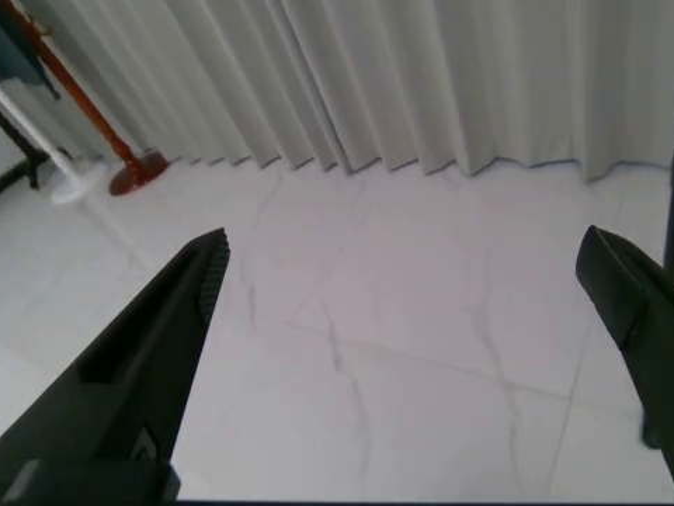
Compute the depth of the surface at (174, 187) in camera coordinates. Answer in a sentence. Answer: The distance from the camera to the surface at (174, 187) is 2.51 metres.
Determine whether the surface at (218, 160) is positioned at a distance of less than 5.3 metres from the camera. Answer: Yep
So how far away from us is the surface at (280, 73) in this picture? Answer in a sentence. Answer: From where the picture was taken, the surface at (280, 73) is about 1.69 metres away.
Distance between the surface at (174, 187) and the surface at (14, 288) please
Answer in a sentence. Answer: The distance separating the surface at (174, 187) and the surface at (14, 288) is roughly 0.94 metres.
